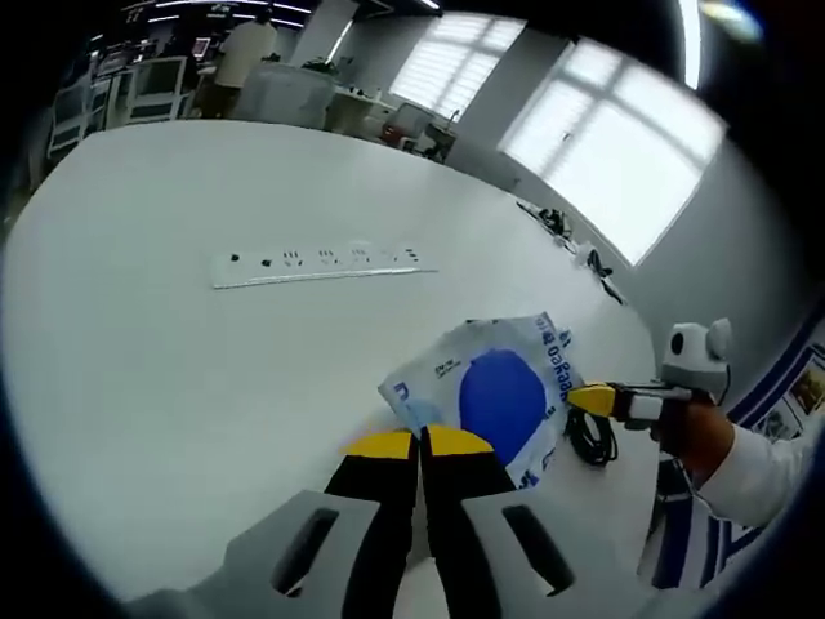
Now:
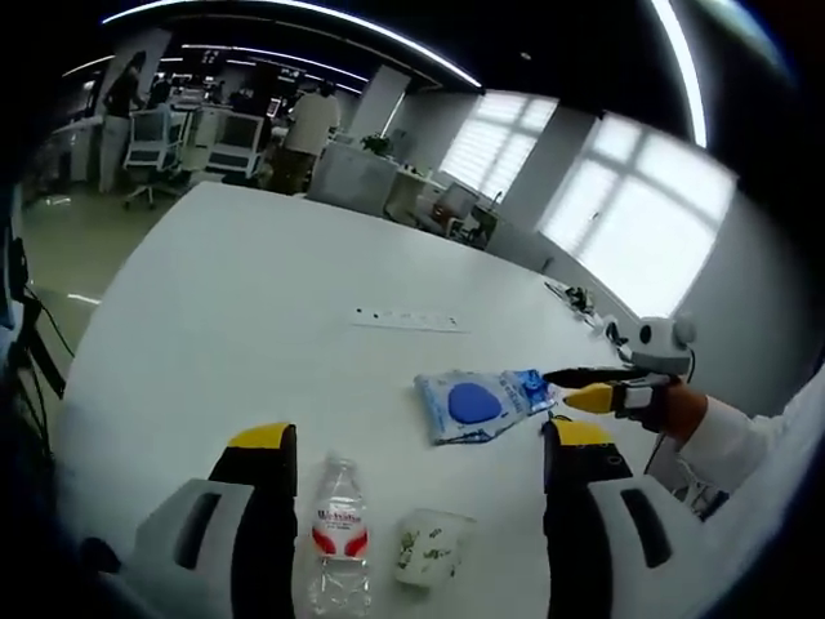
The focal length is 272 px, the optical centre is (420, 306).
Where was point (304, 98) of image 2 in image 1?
[236, 29]
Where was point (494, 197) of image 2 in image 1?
[450, 116]
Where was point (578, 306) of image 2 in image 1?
[554, 230]
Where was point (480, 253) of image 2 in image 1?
[439, 166]
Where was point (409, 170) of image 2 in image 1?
[355, 93]
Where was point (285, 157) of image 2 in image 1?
[215, 95]
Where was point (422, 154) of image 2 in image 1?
[370, 77]
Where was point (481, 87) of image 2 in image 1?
[438, 8]
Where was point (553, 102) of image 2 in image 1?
[520, 24]
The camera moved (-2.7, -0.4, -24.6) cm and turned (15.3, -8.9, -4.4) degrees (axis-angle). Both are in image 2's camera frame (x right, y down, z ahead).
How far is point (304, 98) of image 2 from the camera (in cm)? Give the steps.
In image 1: (236, 29)
Lens distortion: too large to triangulate
Depth: about 178.5 cm
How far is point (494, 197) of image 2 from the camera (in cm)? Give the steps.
In image 1: (450, 116)
Lens distortion: too large to triangulate
Depth: about 329.5 cm
